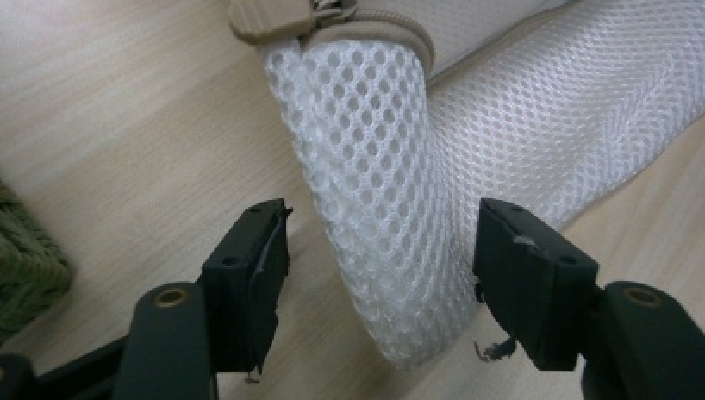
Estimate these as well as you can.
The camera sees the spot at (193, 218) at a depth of 11.8 cm.
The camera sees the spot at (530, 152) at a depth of 12.9 cm.
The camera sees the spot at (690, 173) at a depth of 13.7 cm.
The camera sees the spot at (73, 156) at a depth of 12.0 cm.
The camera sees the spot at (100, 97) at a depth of 12.8 cm.
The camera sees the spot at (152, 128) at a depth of 12.6 cm.
